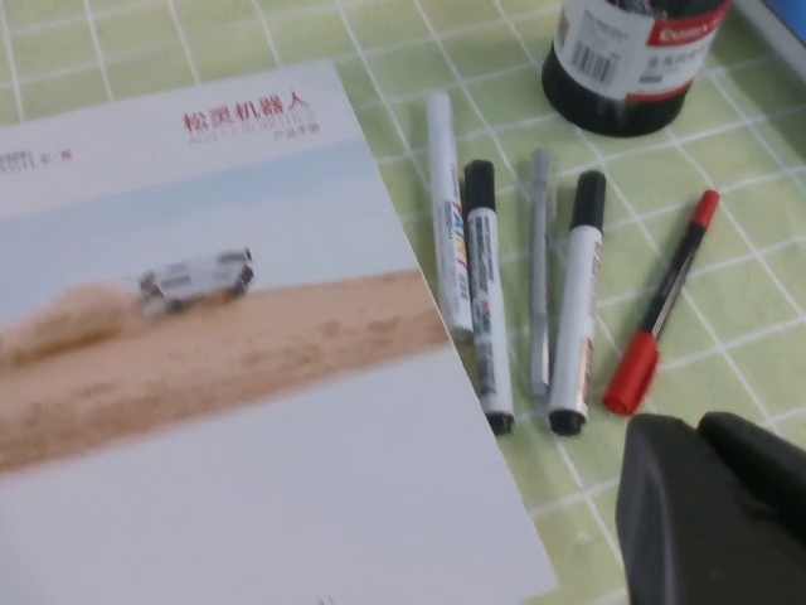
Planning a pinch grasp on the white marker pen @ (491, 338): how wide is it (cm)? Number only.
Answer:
1.5
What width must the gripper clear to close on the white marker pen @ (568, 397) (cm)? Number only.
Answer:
1.5
